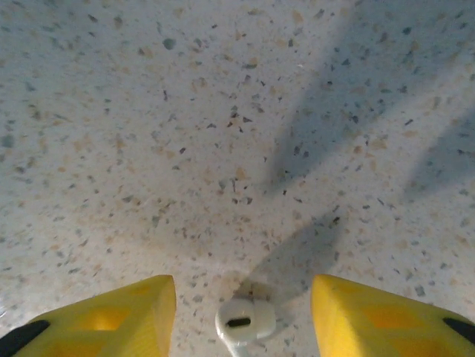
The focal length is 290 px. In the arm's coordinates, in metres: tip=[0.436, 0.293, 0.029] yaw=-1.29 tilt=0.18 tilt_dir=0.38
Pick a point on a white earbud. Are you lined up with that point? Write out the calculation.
White earbud: at (245, 322)
Going straight down, the gripper lands at: (243, 265)
Offset right in the image ≈ 0.000 m
Offset up in the image ≈ -0.021 m
Image right, in the arm's axes = (cos(yaw), sin(yaw)) = (cos(-1.29), sin(-1.29)) = (0.277, -0.961)
Image up, in the arm's axes = (-sin(yaw), cos(yaw)) = (0.961, 0.277)
Move = offset right · image right + offset up · image up = 0.000 · (0.277, -0.961) + (-0.021) · (0.961, 0.277) = (-0.020, -0.006) m
Target = tip + move = (0.436, 0.293) + (-0.020, -0.006) = (0.416, 0.287) m
Length of the move = √((-0.020)² + (-0.006)²) = 0.021 m
Lined up (within 0.02 m)? 0.021 ≥ 0.02, so no
